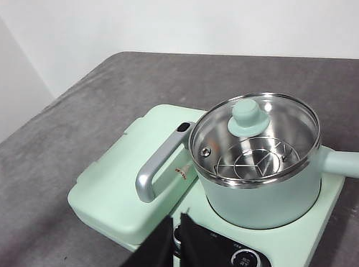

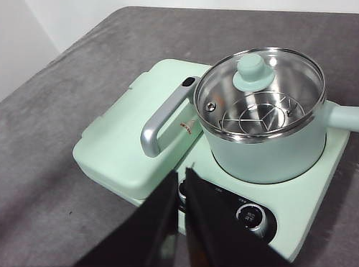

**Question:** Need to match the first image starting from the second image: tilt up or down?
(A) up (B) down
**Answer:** A

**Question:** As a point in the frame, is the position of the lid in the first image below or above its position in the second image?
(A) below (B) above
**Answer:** A

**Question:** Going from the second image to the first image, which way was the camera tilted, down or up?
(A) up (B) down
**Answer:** A

